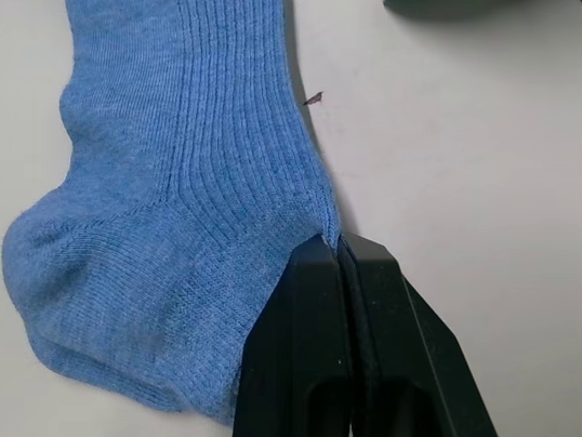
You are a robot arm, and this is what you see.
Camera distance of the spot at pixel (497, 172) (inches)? 4.7 inches
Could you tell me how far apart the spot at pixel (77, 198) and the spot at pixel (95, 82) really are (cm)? 4.3 centimetres
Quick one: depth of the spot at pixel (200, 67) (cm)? 12.7 centimetres
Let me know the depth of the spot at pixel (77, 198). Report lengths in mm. 120 millimetres
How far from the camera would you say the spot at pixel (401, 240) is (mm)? 116 millimetres
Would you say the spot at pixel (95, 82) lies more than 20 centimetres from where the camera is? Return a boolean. False
